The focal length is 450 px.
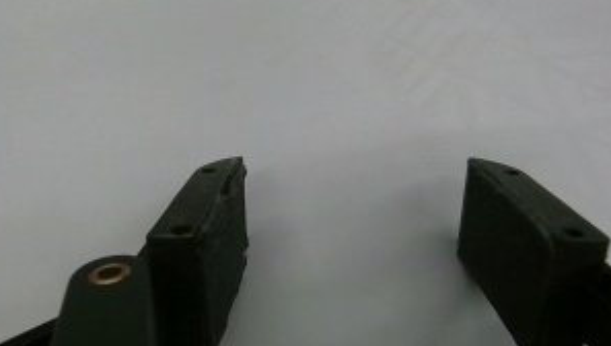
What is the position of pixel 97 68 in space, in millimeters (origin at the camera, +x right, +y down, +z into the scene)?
(-69, -34, 148)

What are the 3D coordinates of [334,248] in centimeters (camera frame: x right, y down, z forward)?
(0.7, 1.9, 11.3)

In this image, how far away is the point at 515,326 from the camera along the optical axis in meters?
0.074

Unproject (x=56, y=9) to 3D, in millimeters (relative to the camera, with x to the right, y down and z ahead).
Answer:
(-92, -60, 164)

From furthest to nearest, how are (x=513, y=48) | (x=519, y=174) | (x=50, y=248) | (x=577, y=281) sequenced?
(x=513, y=48), (x=50, y=248), (x=519, y=174), (x=577, y=281)

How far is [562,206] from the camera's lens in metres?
0.074

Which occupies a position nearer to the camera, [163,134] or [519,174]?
[519,174]

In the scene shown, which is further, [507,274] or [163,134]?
[163,134]

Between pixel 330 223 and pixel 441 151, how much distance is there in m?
0.039

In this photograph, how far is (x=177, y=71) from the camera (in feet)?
0.478

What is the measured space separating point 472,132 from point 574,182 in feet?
0.098

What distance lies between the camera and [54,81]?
0.146m

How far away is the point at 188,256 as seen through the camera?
0.068 metres

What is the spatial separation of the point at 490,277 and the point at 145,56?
125mm

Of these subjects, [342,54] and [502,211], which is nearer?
[502,211]

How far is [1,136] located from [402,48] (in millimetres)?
128

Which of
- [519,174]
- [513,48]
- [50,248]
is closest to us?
[519,174]

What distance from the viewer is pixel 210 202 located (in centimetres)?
7.9

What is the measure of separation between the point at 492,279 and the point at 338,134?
0.206 ft

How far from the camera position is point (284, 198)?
0.121 metres

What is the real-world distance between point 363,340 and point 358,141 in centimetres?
5.5

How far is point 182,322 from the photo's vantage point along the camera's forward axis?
70 millimetres

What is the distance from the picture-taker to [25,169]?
5.07 inches
